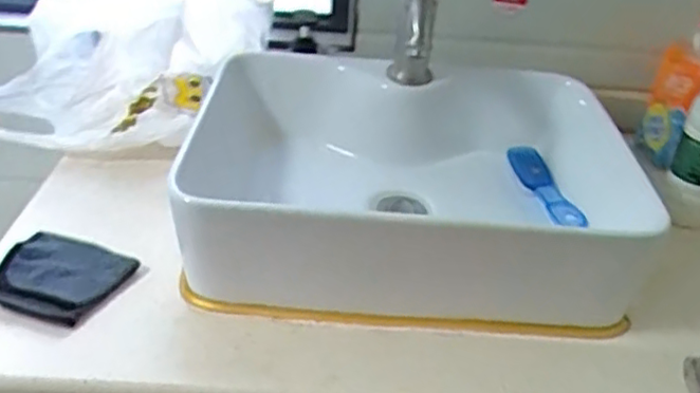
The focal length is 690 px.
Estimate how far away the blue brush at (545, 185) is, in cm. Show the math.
Edge pixels: (514, 147), (573, 227)
True size across the line of sight ≈ 12.2 cm
Apparent size = √((573 - 514)² + (227 - 147)²) = 99 px
Distance = focal length × true size / apparent size = 690 × 12.2 / 99 = 85.0 cm
